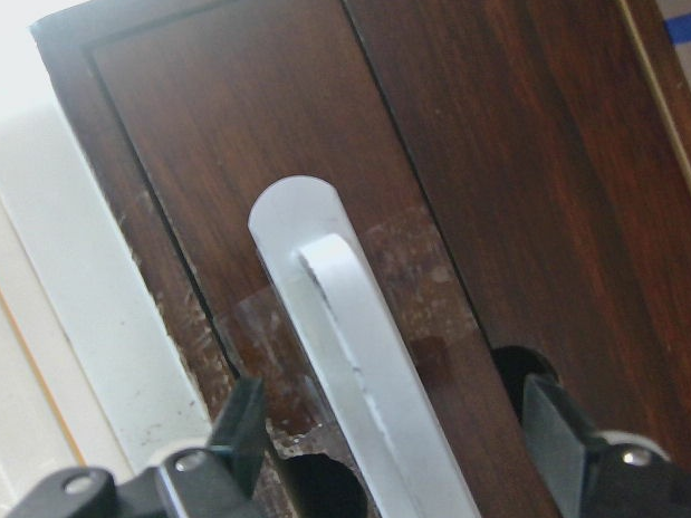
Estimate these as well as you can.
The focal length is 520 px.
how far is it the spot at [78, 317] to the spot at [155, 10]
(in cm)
9.7 cm
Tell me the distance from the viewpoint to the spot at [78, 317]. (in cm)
16.1 cm
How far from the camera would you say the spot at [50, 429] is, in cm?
16.0 cm
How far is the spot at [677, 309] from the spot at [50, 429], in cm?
21.7 cm
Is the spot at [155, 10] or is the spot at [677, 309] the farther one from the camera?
The spot at [677, 309]
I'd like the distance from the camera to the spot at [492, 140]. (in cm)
18.0 cm
